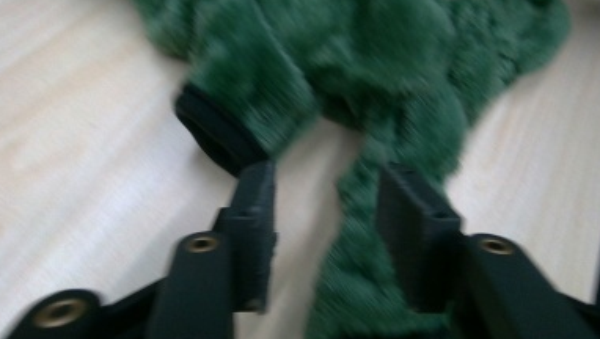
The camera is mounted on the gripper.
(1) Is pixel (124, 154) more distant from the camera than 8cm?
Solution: yep
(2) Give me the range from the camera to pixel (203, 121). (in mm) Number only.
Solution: 132
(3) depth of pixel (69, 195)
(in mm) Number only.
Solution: 140
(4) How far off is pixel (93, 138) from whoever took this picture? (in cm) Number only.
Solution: 15.0
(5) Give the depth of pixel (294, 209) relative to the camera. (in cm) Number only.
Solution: 15.4
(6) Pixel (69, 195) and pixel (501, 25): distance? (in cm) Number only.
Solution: 24.4
